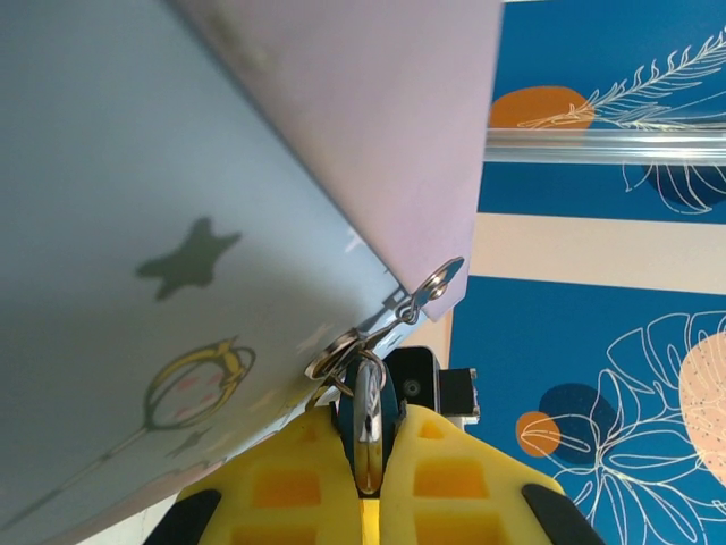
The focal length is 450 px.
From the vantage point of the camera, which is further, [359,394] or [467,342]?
[467,342]

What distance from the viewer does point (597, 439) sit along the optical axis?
617 mm

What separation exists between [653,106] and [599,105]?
0.074 metres

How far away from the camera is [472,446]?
0.074 metres

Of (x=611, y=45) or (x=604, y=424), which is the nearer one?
(x=611, y=45)

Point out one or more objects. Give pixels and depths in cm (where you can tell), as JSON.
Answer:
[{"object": "small split ring", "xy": [331, 354]}, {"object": "tiny blue-teal padlock", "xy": [370, 397], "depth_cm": 7.6}, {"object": "pale blue cartoon tin box", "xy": [170, 170]}]

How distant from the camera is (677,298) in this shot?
25.80 inches

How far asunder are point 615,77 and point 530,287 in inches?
12.53

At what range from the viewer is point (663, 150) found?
2.321 feet

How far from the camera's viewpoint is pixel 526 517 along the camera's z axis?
0.056 meters

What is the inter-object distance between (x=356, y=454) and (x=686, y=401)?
71.8cm

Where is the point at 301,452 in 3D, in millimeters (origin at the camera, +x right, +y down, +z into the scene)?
(-11, 30, 74)

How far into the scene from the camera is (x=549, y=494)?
0.199ft

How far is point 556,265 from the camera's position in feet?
2.309

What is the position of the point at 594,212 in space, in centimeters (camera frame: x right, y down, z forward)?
(37.3, -9.2, 71.7)

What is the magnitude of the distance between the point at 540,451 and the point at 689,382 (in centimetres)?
22.8

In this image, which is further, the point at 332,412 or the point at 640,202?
the point at 640,202

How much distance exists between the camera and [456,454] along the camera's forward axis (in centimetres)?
7.3
